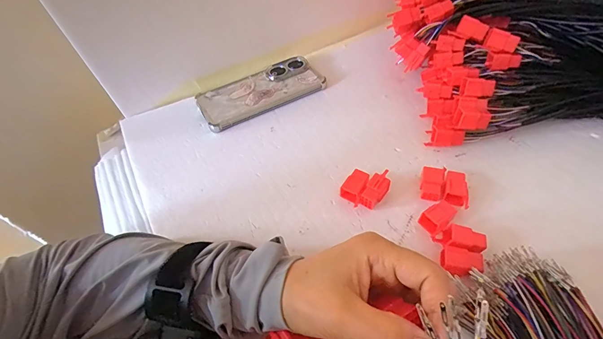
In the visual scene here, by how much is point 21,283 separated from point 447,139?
0.403 m

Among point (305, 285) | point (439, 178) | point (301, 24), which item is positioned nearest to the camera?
point (305, 285)

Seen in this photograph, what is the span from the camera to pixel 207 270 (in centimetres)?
23.7

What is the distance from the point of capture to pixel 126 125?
454mm

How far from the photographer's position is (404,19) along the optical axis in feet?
1.380

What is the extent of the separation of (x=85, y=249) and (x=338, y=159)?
25.0cm

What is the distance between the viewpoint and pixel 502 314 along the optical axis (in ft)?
0.809

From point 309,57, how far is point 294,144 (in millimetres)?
174

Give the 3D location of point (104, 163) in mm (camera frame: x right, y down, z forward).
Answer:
(-250, -7, 428)

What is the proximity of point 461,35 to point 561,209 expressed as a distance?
0.214 m

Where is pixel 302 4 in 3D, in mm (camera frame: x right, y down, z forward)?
(1, -229, 467)

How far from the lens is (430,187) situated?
1.059 feet

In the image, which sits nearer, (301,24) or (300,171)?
(300,171)

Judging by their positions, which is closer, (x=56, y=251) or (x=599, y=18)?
(x=56, y=251)

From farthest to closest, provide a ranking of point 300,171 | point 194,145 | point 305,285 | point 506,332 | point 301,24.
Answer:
point 301,24 > point 194,145 > point 300,171 > point 506,332 > point 305,285

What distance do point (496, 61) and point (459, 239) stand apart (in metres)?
0.218

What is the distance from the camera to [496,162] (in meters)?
0.354

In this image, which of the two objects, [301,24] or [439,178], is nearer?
[439,178]

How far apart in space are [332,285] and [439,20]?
1.150 feet

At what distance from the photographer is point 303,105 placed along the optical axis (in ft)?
1.442

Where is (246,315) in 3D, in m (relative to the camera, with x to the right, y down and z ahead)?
(-0.036, 0.096, 0.221)

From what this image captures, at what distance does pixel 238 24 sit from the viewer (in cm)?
40.7

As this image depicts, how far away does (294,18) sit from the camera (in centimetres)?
48.0
